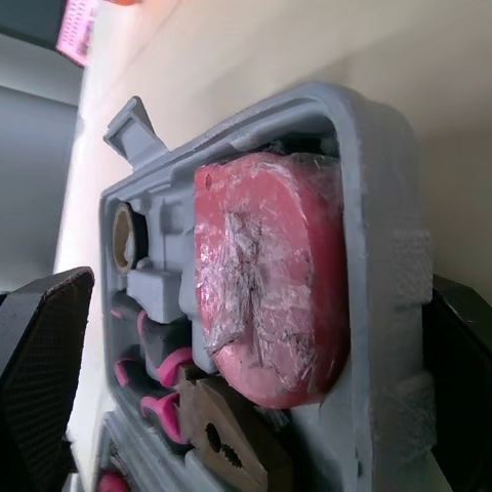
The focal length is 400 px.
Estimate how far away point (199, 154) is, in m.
0.114
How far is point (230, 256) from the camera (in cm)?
9.1
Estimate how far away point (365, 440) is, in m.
0.065
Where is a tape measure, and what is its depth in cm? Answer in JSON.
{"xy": [265, 278], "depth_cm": 7.9}
